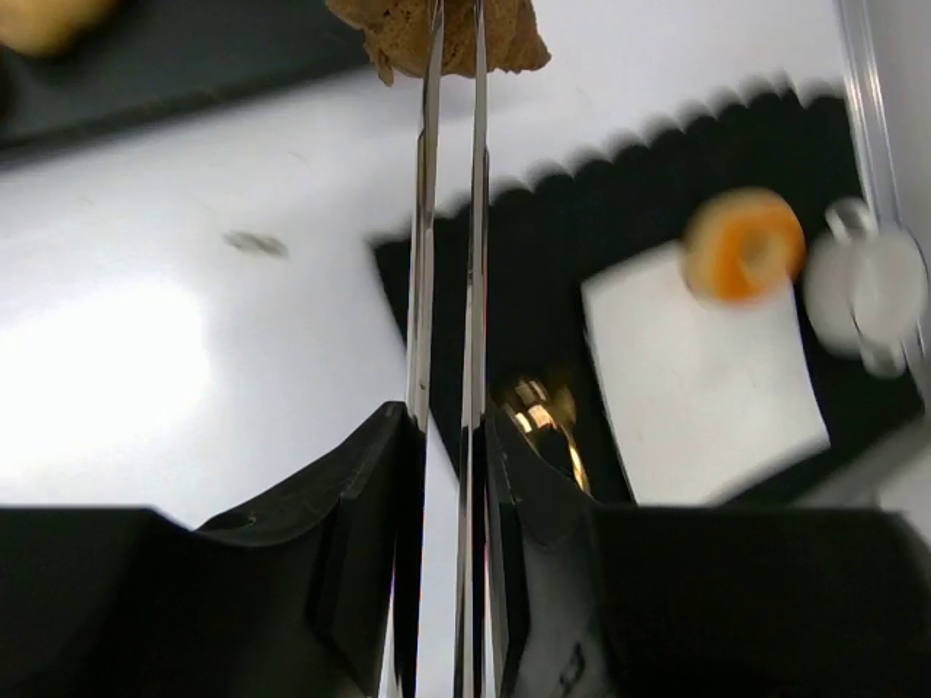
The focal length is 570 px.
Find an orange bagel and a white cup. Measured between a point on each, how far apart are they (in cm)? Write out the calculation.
Orange bagel: pixel (745, 239), depth ≈ 42.5 cm
White cup: pixel (864, 290), depth ≈ 50.1 cm
Offset across the image ≈ 14.7 cm
Depth offset = 50.1 - 42.5 = 7.6 cm
Total distance = √(offset across the image² + depth offset²) = √(14.7² + 7.6²) = 16.5 cm
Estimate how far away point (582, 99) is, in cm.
42.5
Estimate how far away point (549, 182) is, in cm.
41.4
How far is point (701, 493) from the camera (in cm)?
47.8
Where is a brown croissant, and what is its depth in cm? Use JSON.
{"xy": [396, 25], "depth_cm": 20.9}
